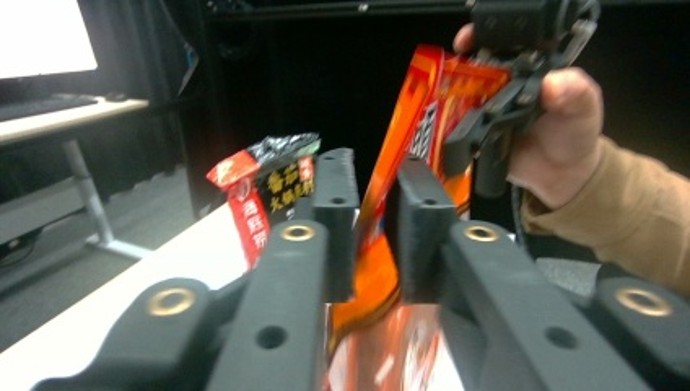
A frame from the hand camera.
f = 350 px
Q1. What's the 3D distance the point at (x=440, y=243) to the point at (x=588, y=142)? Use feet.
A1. roughly 0.8 feet

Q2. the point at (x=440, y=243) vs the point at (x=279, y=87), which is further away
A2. the point at (x=279, y=87)

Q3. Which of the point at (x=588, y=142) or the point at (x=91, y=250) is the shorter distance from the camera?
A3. the point at (x=588, y=142)

